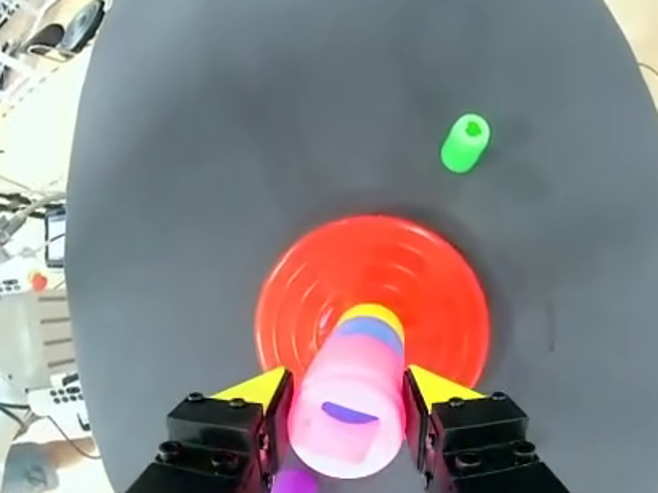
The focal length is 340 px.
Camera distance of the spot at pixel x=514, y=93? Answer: approx. 23 centimeters
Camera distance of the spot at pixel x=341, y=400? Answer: approx. 9 centimeters
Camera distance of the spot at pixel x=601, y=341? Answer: approx. 20 centimeters
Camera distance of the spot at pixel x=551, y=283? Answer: approx. 22 centimeters
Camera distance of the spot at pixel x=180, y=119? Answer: approx. 30 centimeters
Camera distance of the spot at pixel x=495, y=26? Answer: approx. 24 centimeters
